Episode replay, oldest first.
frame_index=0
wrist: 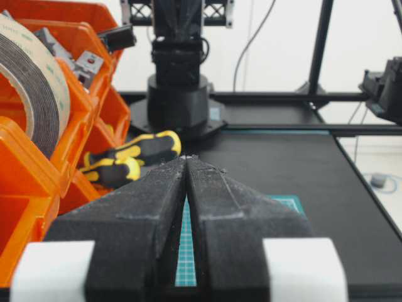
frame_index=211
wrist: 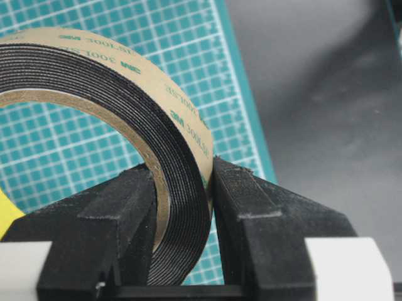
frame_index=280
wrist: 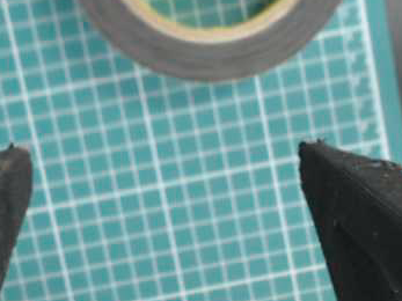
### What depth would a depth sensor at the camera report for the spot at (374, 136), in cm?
32.6 cm

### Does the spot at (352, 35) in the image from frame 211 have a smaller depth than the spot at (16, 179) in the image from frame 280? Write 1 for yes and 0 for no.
0

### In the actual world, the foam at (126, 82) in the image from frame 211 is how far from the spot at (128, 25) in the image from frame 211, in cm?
20.6 cm

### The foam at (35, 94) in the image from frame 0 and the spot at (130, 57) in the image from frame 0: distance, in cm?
173.6 cm

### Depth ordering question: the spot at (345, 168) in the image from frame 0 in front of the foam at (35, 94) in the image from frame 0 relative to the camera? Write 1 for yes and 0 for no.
0

